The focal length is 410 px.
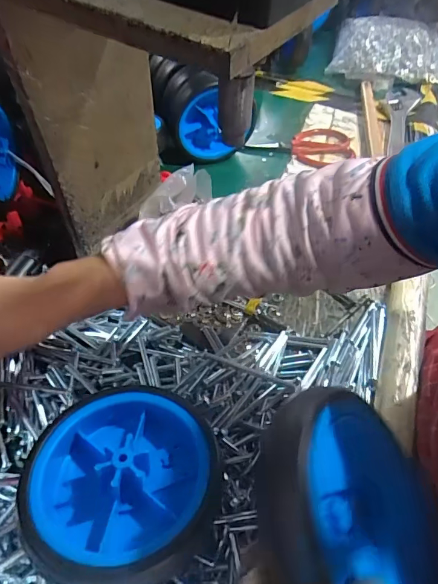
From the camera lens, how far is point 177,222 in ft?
1.113

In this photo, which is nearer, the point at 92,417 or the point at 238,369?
the point at 92,417

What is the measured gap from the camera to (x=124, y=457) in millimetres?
280

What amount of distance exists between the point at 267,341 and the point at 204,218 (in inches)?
6.99

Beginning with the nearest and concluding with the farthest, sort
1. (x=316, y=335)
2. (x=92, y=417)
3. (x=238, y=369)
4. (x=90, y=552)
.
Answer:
(x=90, y=552) → (x=92, y=417) → (x=238, y=369) → (x=316, y=335)

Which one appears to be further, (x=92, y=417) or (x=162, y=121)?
(x=162, y=121)

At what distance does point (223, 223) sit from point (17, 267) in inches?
11.08

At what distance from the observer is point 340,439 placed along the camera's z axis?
22.7 centimetres

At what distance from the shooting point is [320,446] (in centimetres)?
21.3

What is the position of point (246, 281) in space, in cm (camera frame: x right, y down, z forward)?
(2.4, -0.9, 35.1)

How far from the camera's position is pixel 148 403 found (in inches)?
12.90

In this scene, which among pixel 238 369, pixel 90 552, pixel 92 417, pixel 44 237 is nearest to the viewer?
pixel 90 552

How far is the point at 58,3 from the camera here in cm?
23.1

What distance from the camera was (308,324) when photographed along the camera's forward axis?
48.1 centimetres

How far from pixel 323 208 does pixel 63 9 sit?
0.680 feet

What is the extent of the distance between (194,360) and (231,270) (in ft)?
0.409

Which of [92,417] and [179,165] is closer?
[92,417]

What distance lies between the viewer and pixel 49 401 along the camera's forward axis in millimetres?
396

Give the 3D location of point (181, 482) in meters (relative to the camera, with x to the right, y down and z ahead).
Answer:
(-0.026, 0.136, 0.301)

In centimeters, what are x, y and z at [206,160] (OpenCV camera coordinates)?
(-1.9, -20.8, 63.3)

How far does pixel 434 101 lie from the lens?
2.479 ft

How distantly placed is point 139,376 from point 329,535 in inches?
10.02

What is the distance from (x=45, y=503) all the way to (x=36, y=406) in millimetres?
120
